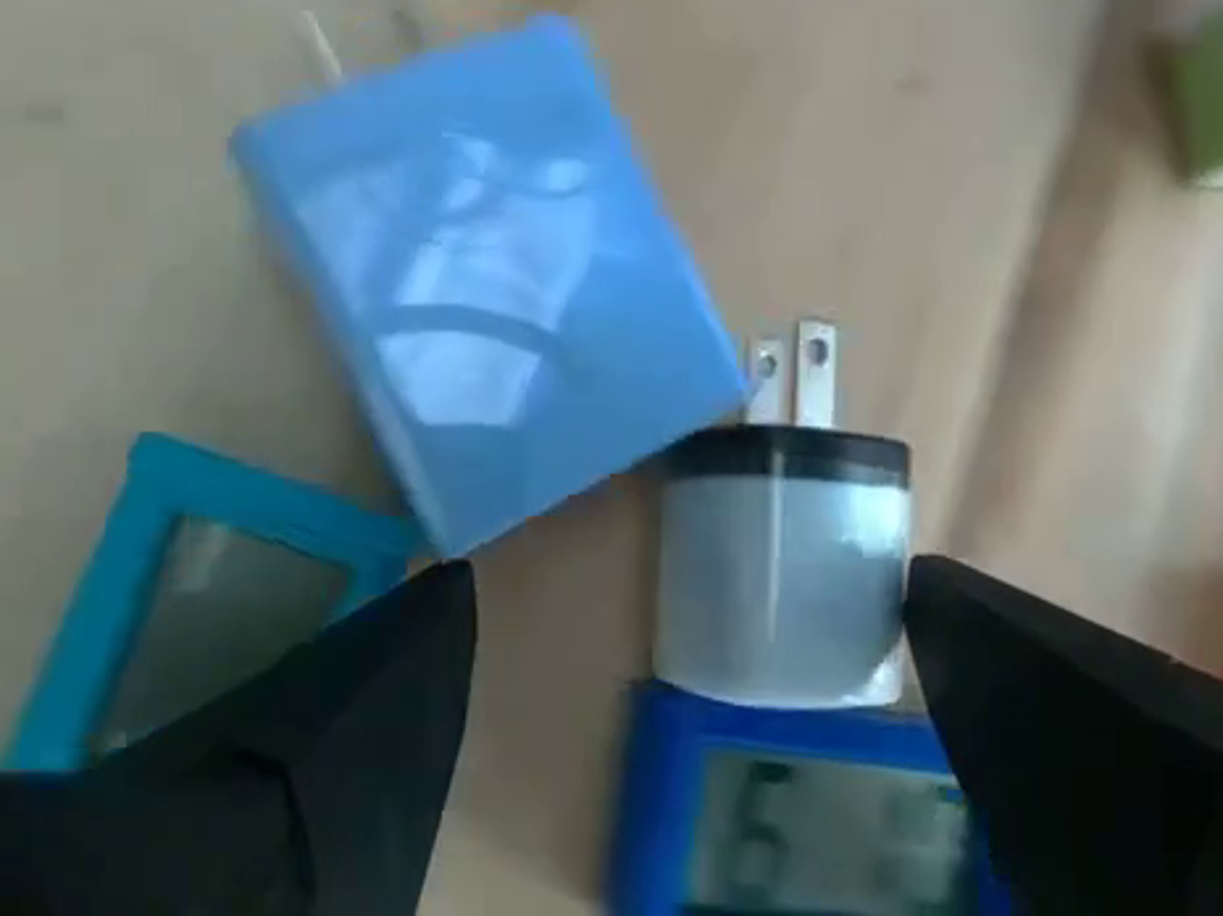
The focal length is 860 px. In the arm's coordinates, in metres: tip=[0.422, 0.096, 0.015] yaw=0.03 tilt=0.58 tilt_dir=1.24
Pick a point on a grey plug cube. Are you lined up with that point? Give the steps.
Grey plug cube: at (782, 561)
Where the gripper would land: (707, 586)
Gap right in the image: about 0.008 m
Gap up in the image: about 0.004 m
Image right, in the arm's axes = (cos(yaw), sin(yaw)) = (cos(0.03), sin(0.03)) = (1.000, 0.030)
Image up, in the arm's axes = (-sin(yaw), cos(yaw)) = (-0.030, 1.000)
Move = gap right * image right + gap up * image up = 0.008 * (1.000, 0.030) + 0.004 * (-0.030, 1.000) = (0.008, 0.004) m
New position = tip + move = (0.422, 0.096) + (0.008, 0.004) = (0.430, 0.100) m
Length of the move = sqrt(0.008^2 + 0.004^2) = 0.009 m
Lined up (within 0.02 m)? 0.009 < 0.02, so yes
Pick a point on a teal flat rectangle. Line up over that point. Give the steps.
Teal flat rectangle: at (164, 625)
Where the gripper would land: (707, 586)
Gap right in the image: about -0.066 m
Gap up in the image: about -0.005 m
Image right, in the arm's axes = (cos(yaw), sin(yaw)) = (cos(0.03), sin(0.03)) = (1.000, 0.030)
Image up, in the arm's axes = (-sin(yaw), cos(yaw)) = (-0.030, 1.000)
Move = gap right * image right + gap up * image up = -0.066 * (1.000, 0.030) + (-0.005) * (-0.030, 1.000) = (-0.066, -0.007) m
New position = tip + move = (0.422, 0.096) + (-0.066, -0.007) = (0.356, 0.089) m
Length of the move = sqrt((-0.066)^2 + (-0.007)^2) = 0.066 m
Already lined up (within 0.02 m)? 0.066 >= 0.02, so no
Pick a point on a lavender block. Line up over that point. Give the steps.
Lavender block: at (493, 259)
Where the gripper would land: (707, 586)
Gap right in the image: about -0.028 m
Gap up in the image: about 0.039 m
Image right, in the arm's axes = (cos(yaw), sin(yaw)) = (cos(0.03), sin(0.03)) = (1.000, 0.030)
Image up, in the arm's axes = (-sin(yaw), cos(yaw)) = (-0.030, 1.000)
Move = gap right * image right + gap up * image up = -0.028 * (1.000, 0.030) + 0.039 * (-0.030, 1.000) = (-0.029, 0.038) m
New position = tip + move = (0.422, 0.096) + (-0.029, 0.038) = (0.393, 0.134) m
Length of the move = sqrt((-0.029)^2 + 0.038^2) = 0.048 m
Already lined up (within 0.02 m)? 0.048 >= 0.02, so no
